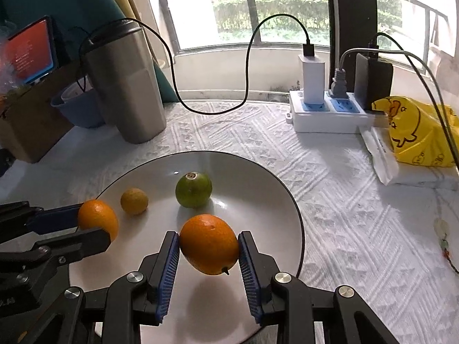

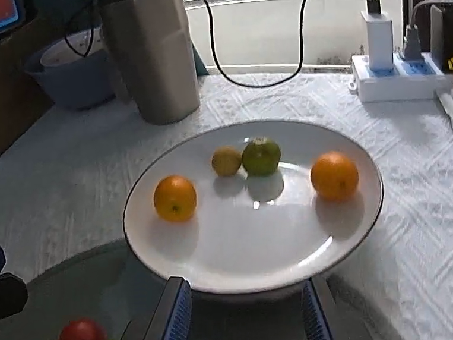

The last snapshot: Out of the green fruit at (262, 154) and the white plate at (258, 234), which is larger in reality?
the white plate
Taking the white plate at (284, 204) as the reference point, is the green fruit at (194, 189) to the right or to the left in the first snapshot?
left
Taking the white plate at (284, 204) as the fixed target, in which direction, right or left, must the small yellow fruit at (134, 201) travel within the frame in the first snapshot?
right
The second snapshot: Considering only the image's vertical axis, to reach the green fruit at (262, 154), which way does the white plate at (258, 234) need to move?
up
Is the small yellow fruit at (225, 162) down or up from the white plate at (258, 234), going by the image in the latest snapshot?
up
